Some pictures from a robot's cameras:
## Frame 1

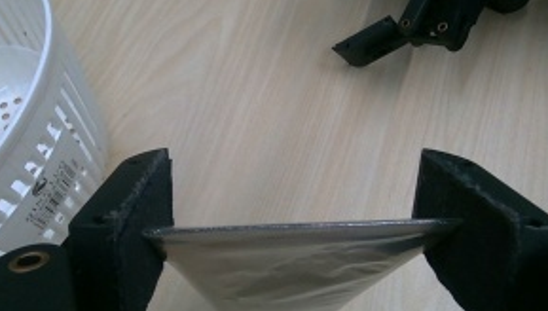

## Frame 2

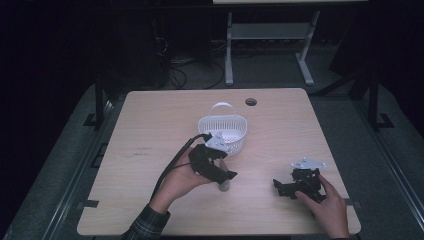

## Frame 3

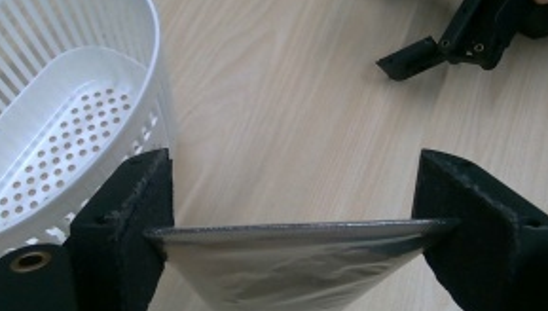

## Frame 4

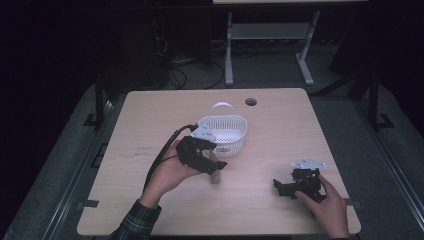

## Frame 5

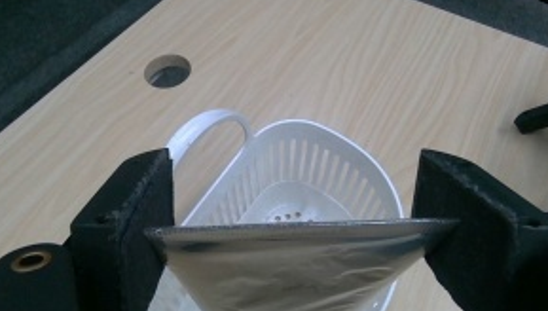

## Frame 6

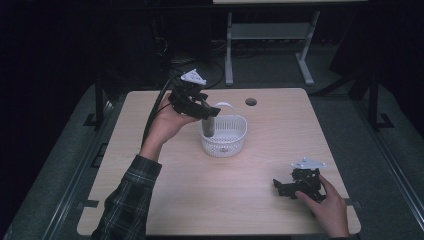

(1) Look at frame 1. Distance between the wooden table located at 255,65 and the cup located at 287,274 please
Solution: 20.7 cm
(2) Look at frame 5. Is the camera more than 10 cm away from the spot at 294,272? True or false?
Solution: False
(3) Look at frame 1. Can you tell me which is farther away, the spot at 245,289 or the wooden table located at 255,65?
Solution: The wooden table located at 255,65
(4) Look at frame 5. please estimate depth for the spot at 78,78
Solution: 42.5 cm
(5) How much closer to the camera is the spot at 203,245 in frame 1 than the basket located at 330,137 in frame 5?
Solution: 19.6 cm
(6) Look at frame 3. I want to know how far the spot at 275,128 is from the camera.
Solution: 28.0 cm
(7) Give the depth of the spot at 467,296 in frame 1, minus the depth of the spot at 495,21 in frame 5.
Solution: -130.3 cm
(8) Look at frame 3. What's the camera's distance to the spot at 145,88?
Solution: 16.6 cm
